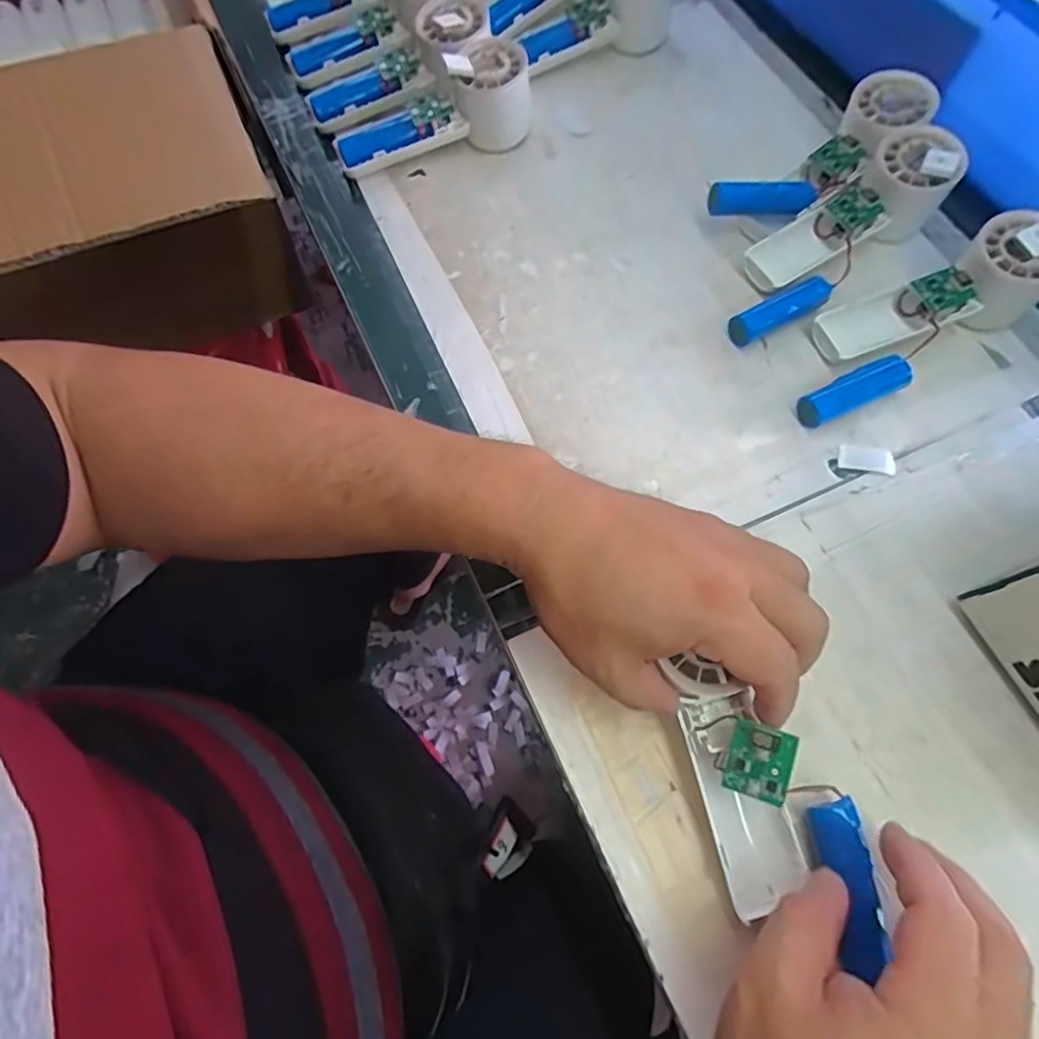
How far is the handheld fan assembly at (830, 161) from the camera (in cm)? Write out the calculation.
Edge pixels: (716, 217), (924, 76)
Physical span ≈ 18.3 cm
Span in the image = √((924 − 716)² + (217 − 76)²) = 251 px
Focal length ≈ 600 px
Depth = focal length × physical span / span in the image = 600 × 18.3 / 251 = 43.7 cm
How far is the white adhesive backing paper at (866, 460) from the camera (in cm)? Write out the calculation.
Edge pixels: (837, 456), (896, 464)
Physical span ≈ 3.8 cm
Span in the image = √((896 − 837)² + (464 − 456)²) = 60 px
Depth = focal length × physical span / span in the image = 600 × 3.8 / 60 = 38.0 cm
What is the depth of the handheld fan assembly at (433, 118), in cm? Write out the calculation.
Edge pixels: (334, 141), (530, 108)
Physical span ≈ 15.3 cm
Span in the image = √((530 − 334)² + (141 − 108)²) = 199 px
Depth = focal length × physical span / span in the image = 600 × 15.3 / 199 = 46.1 cm
